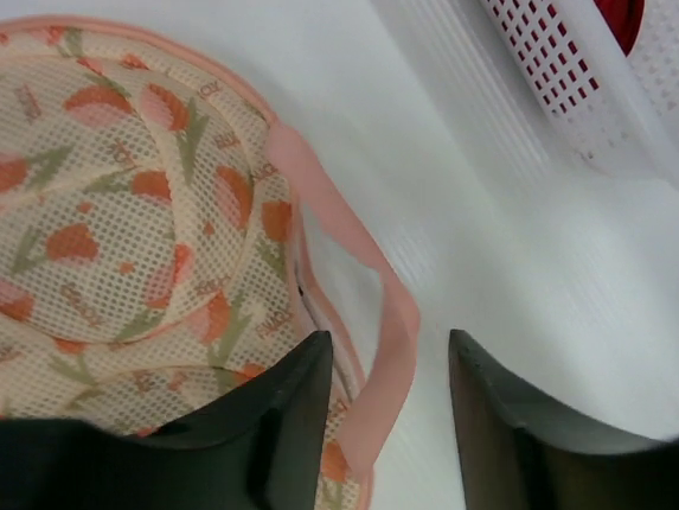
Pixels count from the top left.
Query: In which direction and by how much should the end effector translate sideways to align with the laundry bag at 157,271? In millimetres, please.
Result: 105 millimetres left
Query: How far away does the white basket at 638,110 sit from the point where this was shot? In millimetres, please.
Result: about 206 millimetres
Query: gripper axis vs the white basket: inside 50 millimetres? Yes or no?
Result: no
